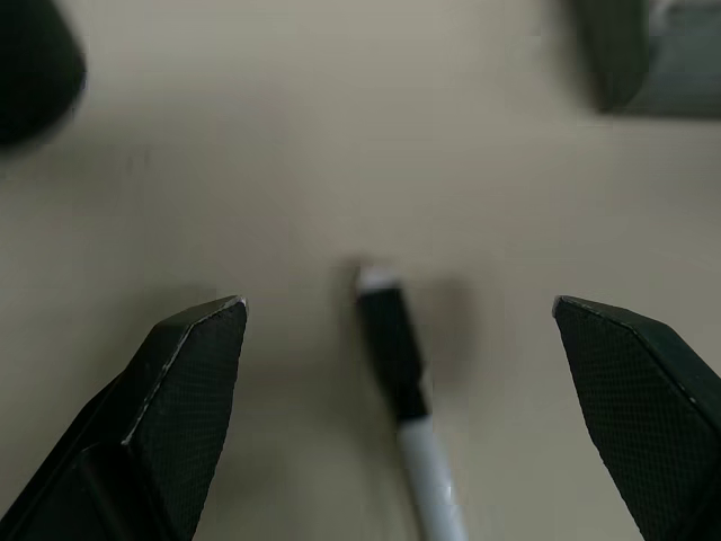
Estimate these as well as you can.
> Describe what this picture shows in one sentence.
A blurry view between two dark gripper fingers shows a white and black pen-like object on a pale surface, with a dark rounded object and a dark greenish-grey object at the top corners.
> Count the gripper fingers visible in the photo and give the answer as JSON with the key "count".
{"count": 2}
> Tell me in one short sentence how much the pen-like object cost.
I can't tell its price from the photo.
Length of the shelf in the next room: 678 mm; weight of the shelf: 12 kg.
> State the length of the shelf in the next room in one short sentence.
The shelf in the next room is 678 mm long.
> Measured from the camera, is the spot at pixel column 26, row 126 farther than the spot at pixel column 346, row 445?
Yes
